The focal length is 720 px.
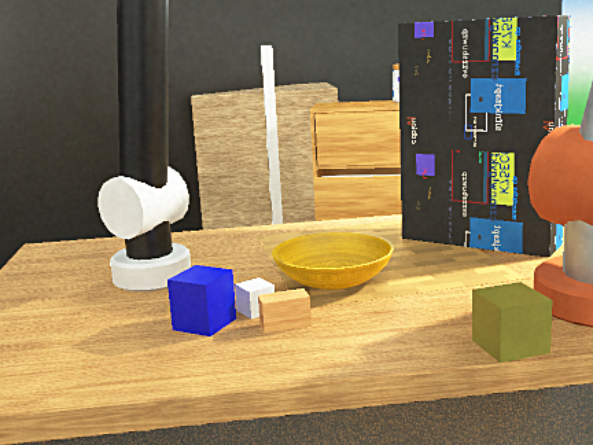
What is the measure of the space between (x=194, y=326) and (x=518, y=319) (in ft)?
1.04

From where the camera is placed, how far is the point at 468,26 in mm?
891

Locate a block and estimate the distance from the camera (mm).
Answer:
[251,295], 766 mm

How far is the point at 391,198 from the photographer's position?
2039 mm

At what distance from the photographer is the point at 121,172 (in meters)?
0.86

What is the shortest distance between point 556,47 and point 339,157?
131.2cm

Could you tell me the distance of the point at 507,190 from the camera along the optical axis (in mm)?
916

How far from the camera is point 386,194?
6.686ft

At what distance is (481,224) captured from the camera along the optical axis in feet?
3.11

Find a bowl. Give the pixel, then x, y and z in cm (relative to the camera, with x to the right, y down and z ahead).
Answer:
(332, 256), at (4.7, 4.3, 92.0)

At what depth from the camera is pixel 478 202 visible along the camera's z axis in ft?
3.09

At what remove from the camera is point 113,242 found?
1.09 metres

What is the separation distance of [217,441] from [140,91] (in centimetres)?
141.0

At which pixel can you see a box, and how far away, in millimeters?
(479, 128), 916 millimeters

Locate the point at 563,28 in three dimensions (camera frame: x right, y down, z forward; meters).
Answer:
(0.320, -0.232, 0.854)

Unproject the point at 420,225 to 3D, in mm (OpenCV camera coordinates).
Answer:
(173, 5, 999)
